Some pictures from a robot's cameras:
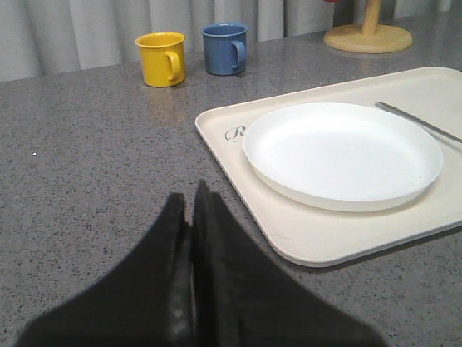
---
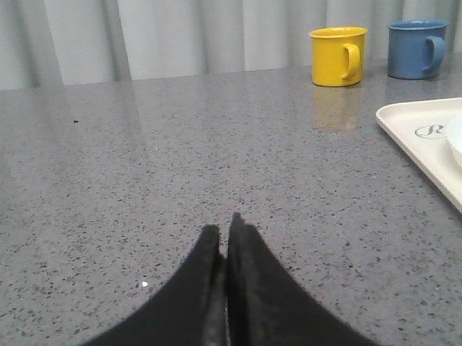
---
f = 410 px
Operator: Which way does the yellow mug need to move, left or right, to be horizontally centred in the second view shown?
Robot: left
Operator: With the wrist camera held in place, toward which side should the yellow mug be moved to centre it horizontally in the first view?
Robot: right
